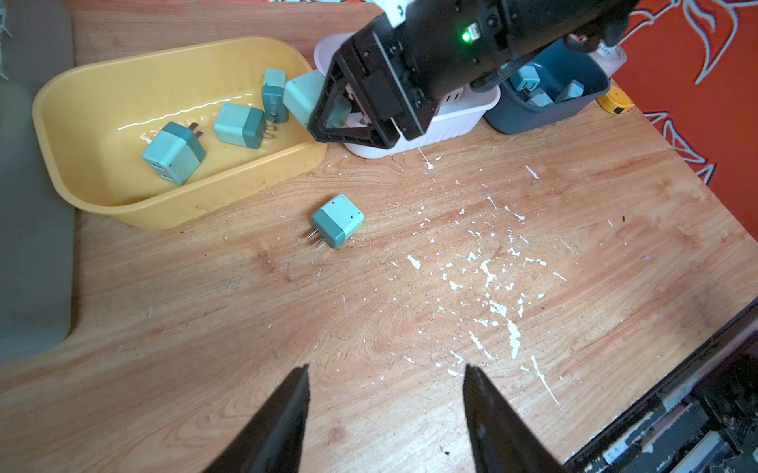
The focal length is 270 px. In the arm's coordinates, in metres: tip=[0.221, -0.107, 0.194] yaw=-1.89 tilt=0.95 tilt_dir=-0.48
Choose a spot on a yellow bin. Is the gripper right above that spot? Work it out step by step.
Yellow bin: pixel (106, 105)
Spot straight below the gripper: (342, 374)
Gap right in the picture ≈ -0.264 m
Gap up in the picture ≈ 0.237 m
Picture right, in the arm's axes = (cos(yaw), sin(yaw)) = (cos(-1.89), sin(-1.89)) = (-0.314, -0.949)
Picture up, in the arm's axes = (-sin(yaw), cos(yaw)) = (0.949, -0.314)
Move = gap right × picture right + gap up × picture up = -0.264 × (-0.314, -0.949) + 0.237 × (0.949, -0.314) = (0.308, 0.176) m
Target = tip + move = (0.221, -0.107) + (0.308, 0.176) = (0.529, 0.069) m
Length of the move = √(0.308² + 0.176²) = 0.355 m
Lined up (within 0.02 m)? 0.355 ≥ 0.02, so no
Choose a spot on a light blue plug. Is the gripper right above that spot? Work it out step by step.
Light blue plug: pixel (338, 219)
Spot straight below the gripper: (342, 374)
Gap right in the picture ≈ -0.016 m
Gap up in the picture ≈ 0.141 m
Picture right, in the arm's axes = (cos(yaw), sin(yaw)) = (cos(-1.89), sin(-1.89)) = (-0.314, -0.949)
Picture up, in the arm's axes = (-sin(yaw), cos(yaw)) = (0.949, -0.314)
Move = gap right × picture right + gap up × picture up = -0.016 × (-0.314, -0.949) + 0.141 × (0.949, -0.314) = (0.139, -0.029) m
Target = tip + move = (0.221, -0.107) + (0.139, -0.029) = (0.360, -0.136) m
Length of the move = √(0.139² + (-0.029)²) = 0.142 m
Lined up (within 0.02 m)? 0.142 ≥ 0.02, so no
